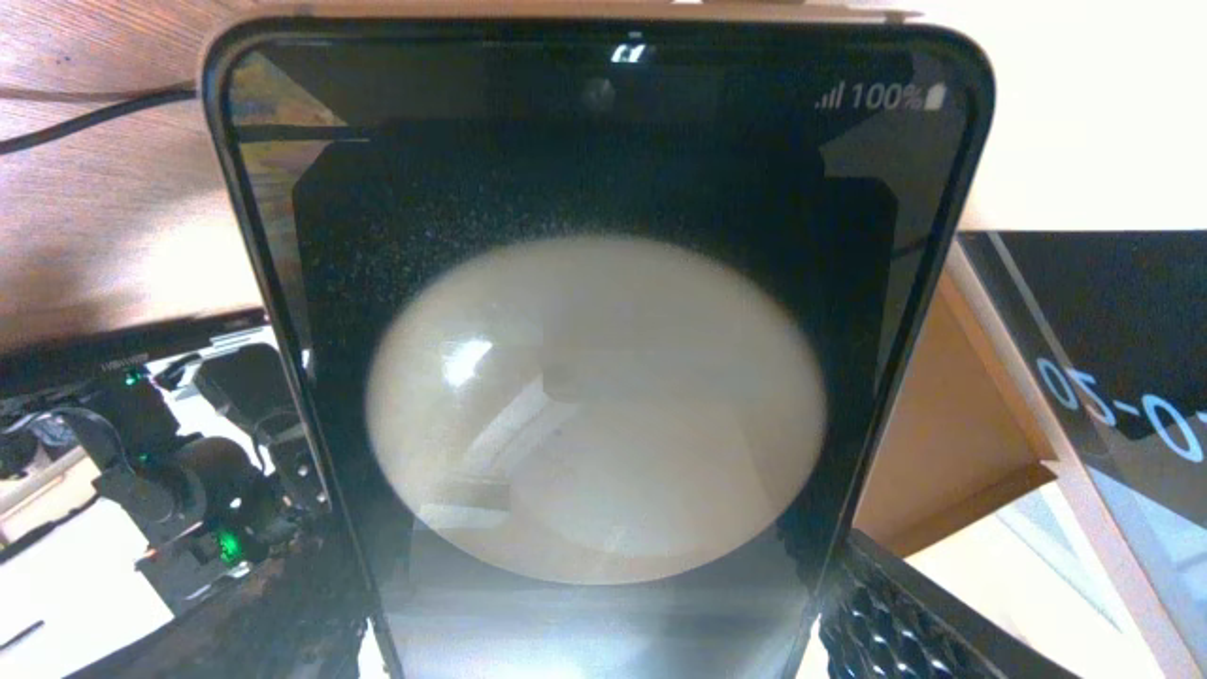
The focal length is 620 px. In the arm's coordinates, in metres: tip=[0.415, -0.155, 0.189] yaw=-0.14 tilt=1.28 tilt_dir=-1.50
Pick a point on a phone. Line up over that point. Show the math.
Phone: pixel (604, 378)
Going straight down, the gripper lands at: (597, 557)
Offset right in the image ~ 0.018 m
Offset up in the image ~ 0.021 m
Image right, in the arm's axes = (cos(yaw), sin(yaw)) = (cos(-0.14), sin(-0.14)) = (0.990, -0.140)
Image up, in the arm's axes = (-sin(yaw), cos(yaw)) = (0.140, 0.990)
Move = offset right * image right + offset up * image up = 0.018 * (0.990, -0.140) + 0.021 * (0.140, 0.990) = (0.021, 0.018) m
Goal = tip + move = (0.415, -0.155) + (0.021, 0.018) = (0.436, -0.137) m
Length of the move = sqrt(0.021**2 + 0.018**2) = 0.028 m
Lined up before the move (within 0.02 m)? 0.028 >= 0.02, so no
